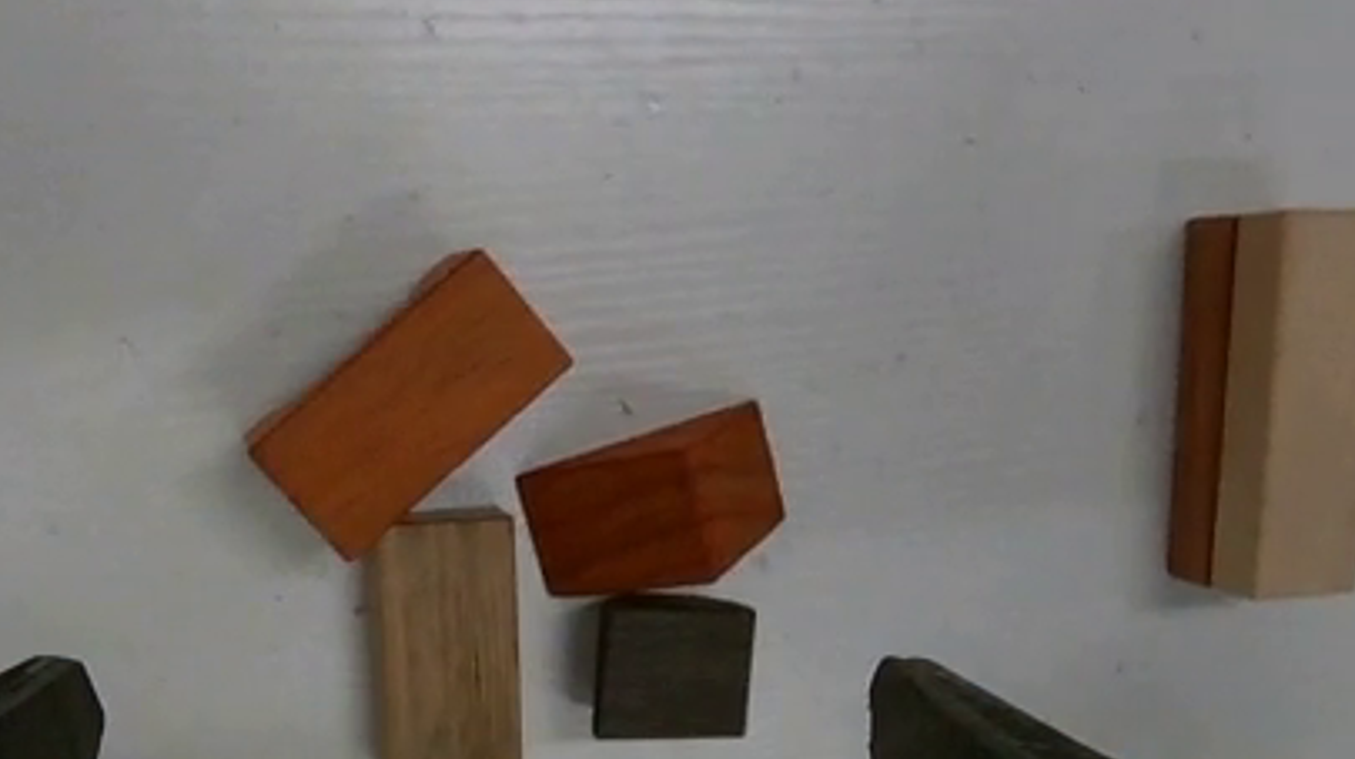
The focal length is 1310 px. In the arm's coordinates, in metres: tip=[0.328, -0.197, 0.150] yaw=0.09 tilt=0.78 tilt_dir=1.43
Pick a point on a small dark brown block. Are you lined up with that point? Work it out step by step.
Small dark brown block: at (674, 653)
Going straight down, the gripper lands at: (367, 550)
Error right in the picture ≈ 0.068 m
Error up in the picture ≈ -0.027 m
Picture right, in the arm's axes = (cos(yaw), sin(yaw)) = (cos(0.09), sin(0.09)) = (0.996, 0.090)
Picture up, in the arm's axes = (-sin(yaw), cos(yaw)) = (-0.090, 0.996)
Move = error right · picture right + error up · picture up = 0.068 · (0.996, 0.090) + (-0.027) · (-0.090, 0.996) = (0.070, -0.021) m
New position = tip + move = (0.328, -0.197) + (0.070, -0.021) = (0.398, -0.218) m
Distance to move = √(0.070² + (-0.021)²) = 0.073 m
Lined up (within 0.02 m)? 0.073 ≥ 0.02, so no
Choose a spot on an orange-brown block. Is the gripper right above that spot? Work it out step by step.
Orange-brown block: at (667, 506)
Going straight down, the gripper lands at: (367, 550)
Error right in the picture ≈ 0.063 m
Error up in the picture ≈ 0.006 m
Picture right, in the arm's axes = (cos(yaw), sin(yaw)) = (cos(0.09), sin(0.09)) = (0.996, 0.090)
Picture up, in the arm's axes = (-sin(yaw), cos(yaw)) = (-0.090, 0.996)
Move = error right · picture right + error up · picture up = 0.063 · (0.996, 0.090) + 0.006 · (-0.090, 0.996) = (0.062, 0.012) m
New position = tip + move = (0.328, -0.197) + (0.062, 0.012) = (0.390, -0.185) m
Distance to move = √(0.062² + 0.012²) = 0.063 m
Lined up (within 0.02 m)? 0.063 ≥ 0.02, so no
